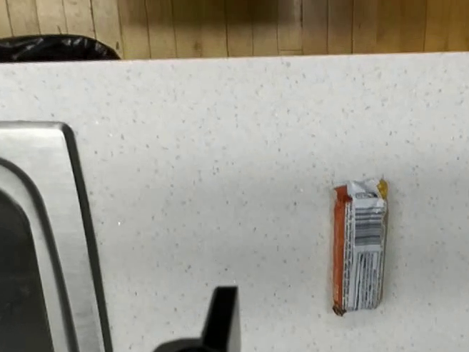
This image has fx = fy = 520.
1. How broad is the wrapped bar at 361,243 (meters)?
Width-wise, the wrapped bar at 361,243 comes in at 0.044 meters.
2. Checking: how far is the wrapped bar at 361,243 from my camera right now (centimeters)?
From the lens, the wrapped bar at 361,243 is about 43.0 centimeters away.
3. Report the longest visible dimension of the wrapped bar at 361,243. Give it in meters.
The longest measurement of the wrapped bar at 361,243 is around 0.109 meters.
